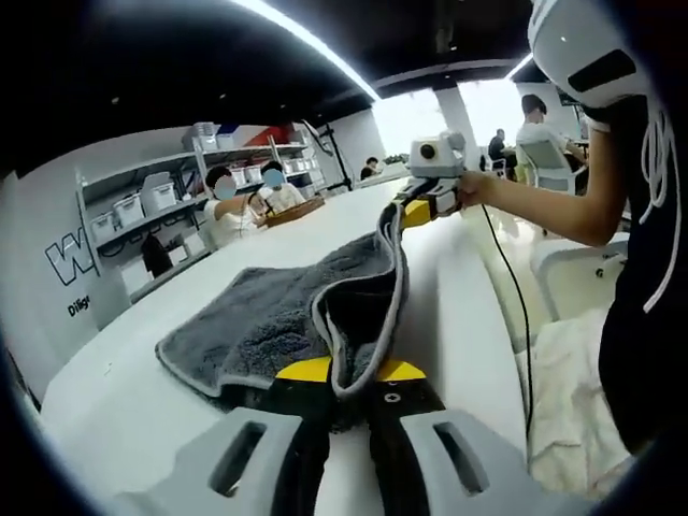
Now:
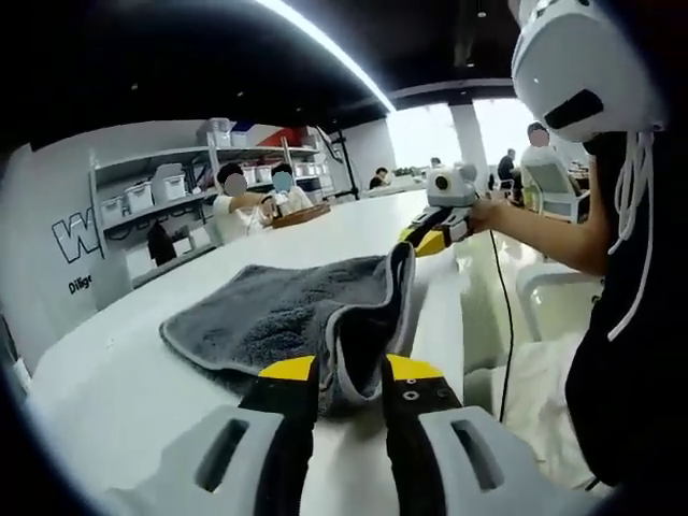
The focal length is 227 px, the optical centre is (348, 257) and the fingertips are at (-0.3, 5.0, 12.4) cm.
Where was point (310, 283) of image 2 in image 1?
[310, 278]
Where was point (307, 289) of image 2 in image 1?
[309, 286]
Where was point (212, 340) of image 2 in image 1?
[213, 360]
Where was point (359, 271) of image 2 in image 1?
[363, 254]
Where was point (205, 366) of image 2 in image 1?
[208, 393]
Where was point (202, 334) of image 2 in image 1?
[202, 354]
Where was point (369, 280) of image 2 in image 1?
[373, 261]
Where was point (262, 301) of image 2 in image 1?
[264, 309]
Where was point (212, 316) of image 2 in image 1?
[211, 331]
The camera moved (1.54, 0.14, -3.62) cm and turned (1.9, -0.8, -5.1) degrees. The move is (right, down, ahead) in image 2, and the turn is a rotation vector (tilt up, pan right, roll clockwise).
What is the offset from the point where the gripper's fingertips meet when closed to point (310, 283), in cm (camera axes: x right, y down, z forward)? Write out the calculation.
Match in image 1: (310, 278)
Lens distortion: small
Corrected for the turn = (310, 278) rotated by (-1.9, 0.8, 5.1) degrees = (311, 282)
Disparity in x = 311 - 310 = 1 px, too small to triangulate
Depth by eye ≈ 29.4 cm
Right of the camera = (x - centre x) * depth / focal length = (310 - 348) * 29.4 / 227 = -4.9 cm
Down from the camera = (y - centre y) * depth / focal length = (283 - 257) * 29.4 / 227 = 3.4 cm
Offset = (right, down, depth) - fingertips = (-4.9, 3.4, 29.4) - (-0.3, 5.0, 12.4) = (-4.6, -1.6, 17.0) cm
Between the fingers? no
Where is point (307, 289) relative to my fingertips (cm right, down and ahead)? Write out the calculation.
Match in image 1: (309, 286)
Lens distortion: small
Corrected for the turn = (309, 286) rotated by (-1.9, 0.8, 5.1) degrees = (309, 290)
Disparity in x = 309 - 307 = 2 px, too small to triangulate
Depth by eye ≈ 28.0 cm
Right of the camera ≈ -5.1 cm
Down from the camera ≈ 4.1 cm
Offset = (right, down, depth) - fingertips = (-5.1, 4.1, 28.0) - (-0.3, 5.0, 12.4) = (-4.8, -0.9, 15.6) cm
Between the fingers? no
